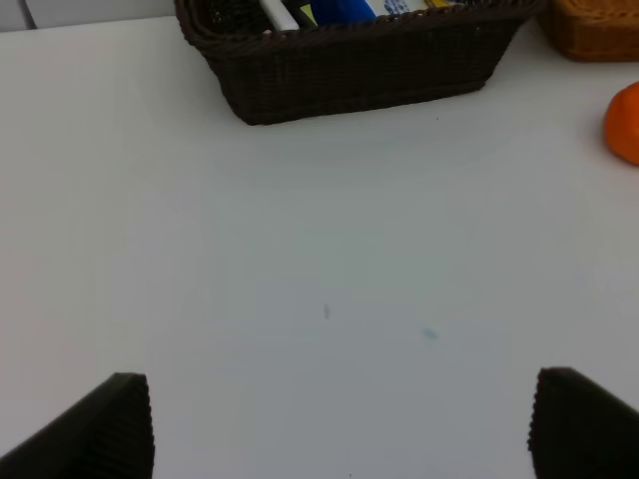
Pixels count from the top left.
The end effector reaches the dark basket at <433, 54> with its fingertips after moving 3.6 in right, 0.8 in up and 17.0 in forward.
